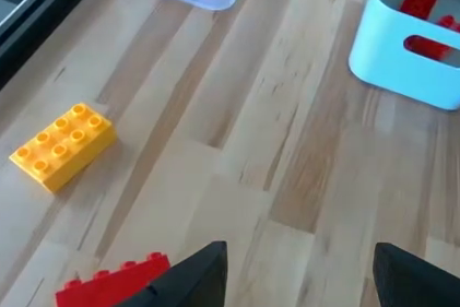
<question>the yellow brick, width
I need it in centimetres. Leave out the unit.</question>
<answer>3.7</answer>
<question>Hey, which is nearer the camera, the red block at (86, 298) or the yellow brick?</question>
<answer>red block</answer>
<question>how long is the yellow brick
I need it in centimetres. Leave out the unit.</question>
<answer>6.3</answer>
